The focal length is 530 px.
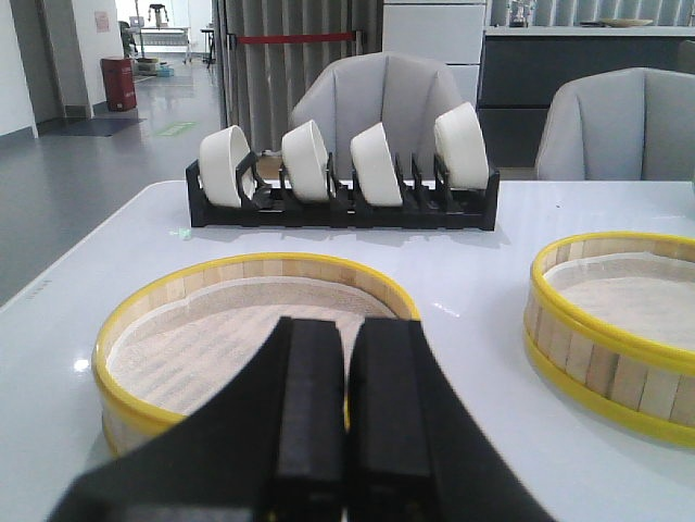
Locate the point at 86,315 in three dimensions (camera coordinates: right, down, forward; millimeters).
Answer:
(-244, 74, 500)

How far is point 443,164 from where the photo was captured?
2.337 feet

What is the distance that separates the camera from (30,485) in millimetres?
318

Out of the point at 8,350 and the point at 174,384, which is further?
the point at 8,350

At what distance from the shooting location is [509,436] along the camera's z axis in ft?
1.171

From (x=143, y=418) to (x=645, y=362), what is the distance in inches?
12.05

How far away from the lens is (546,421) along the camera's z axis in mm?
370

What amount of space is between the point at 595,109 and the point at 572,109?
5.0 centimetres

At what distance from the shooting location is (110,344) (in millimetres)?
366

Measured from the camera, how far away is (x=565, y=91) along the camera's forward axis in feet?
3.485

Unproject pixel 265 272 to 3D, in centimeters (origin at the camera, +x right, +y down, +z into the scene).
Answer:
(-7.4, 3.2, 47.5)

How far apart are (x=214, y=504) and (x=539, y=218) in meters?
0.747

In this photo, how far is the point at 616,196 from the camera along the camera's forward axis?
83.9 centimetres

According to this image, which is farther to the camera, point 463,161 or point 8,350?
point 463,161

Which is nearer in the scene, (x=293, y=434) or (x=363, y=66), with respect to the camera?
(x=293, y=434)

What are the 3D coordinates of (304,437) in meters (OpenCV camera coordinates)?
(-0.006, 0.029, 0.078)

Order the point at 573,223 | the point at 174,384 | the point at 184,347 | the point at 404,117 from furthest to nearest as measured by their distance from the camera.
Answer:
the point at 404,117
the point at 573,223
the point at 184,347
the point at 174,384

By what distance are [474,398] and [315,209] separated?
376mm

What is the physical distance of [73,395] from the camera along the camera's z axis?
0.396 meters

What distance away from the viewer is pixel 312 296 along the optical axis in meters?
0.467

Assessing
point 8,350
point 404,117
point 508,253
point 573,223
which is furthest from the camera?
point 404,117

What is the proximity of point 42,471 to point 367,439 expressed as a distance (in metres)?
0.335

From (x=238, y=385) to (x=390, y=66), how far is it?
1.531 meters
